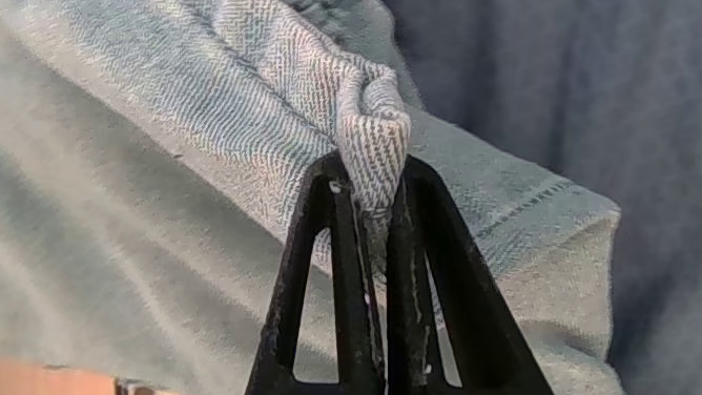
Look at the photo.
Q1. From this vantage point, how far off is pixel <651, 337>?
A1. The depth is 9.6 inches.

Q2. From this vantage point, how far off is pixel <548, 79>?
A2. The depth is 9.1 inches.

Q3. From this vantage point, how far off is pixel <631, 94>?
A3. The depth is 8.7 inches.

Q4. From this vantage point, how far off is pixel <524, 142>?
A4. The depth is 9.5 inches.

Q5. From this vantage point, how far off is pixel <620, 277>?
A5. The depth is 9.5 inches.

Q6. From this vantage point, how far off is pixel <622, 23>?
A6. The depth is 8.6 inches.

